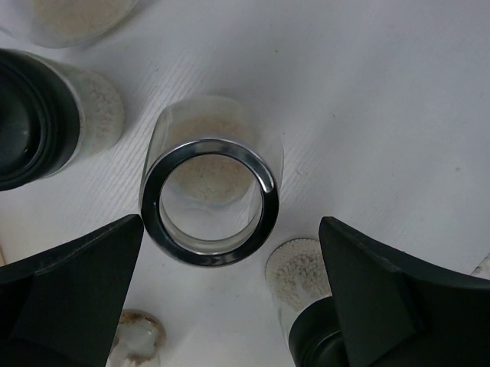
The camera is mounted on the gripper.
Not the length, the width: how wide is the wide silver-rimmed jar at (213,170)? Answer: approximately 6.3 centimetres
